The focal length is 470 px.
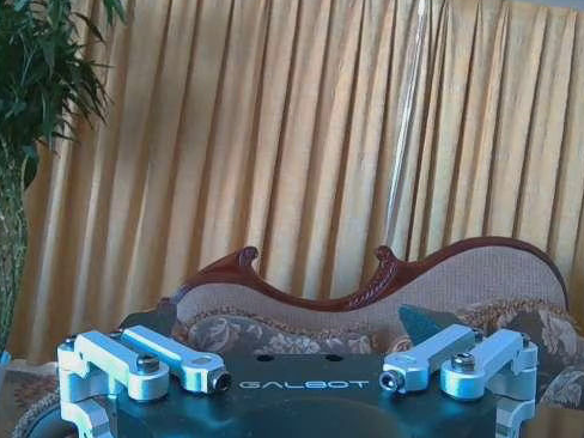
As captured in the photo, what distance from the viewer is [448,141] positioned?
2.575 meters

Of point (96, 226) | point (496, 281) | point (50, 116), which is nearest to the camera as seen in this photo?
point (50, 116)

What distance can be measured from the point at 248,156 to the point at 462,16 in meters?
1.390

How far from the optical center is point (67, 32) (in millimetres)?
1819

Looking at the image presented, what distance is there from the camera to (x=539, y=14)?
8.546ft

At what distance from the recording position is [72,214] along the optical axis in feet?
7.901

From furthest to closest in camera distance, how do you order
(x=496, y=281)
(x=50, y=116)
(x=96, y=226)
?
(x=96, y=226) → (x=496, y=281) → (x=50, y=116)

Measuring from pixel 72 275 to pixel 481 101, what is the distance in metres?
2.385

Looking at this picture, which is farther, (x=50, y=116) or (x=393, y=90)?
(x=393, y=90)

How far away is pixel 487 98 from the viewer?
2.596 m

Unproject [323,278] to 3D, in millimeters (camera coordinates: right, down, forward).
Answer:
(165, 314, 2538)

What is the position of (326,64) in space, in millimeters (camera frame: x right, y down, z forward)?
(179, -826, 2496)

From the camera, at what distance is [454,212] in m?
2.613

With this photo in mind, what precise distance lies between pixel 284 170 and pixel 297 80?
481mm

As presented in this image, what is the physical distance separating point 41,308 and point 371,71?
2129 mm

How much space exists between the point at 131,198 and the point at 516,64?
220.6 cm

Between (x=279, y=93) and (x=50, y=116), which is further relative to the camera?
(x=279, y=93)

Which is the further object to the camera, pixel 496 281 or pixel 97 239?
pixel 97 239

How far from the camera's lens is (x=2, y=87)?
1.622 meters

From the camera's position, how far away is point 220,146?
246.7 cm

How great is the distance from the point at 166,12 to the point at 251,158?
2.923 feet

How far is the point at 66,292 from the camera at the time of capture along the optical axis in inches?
94.97

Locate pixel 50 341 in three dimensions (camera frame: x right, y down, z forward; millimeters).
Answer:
(-1243, 633, 2368)
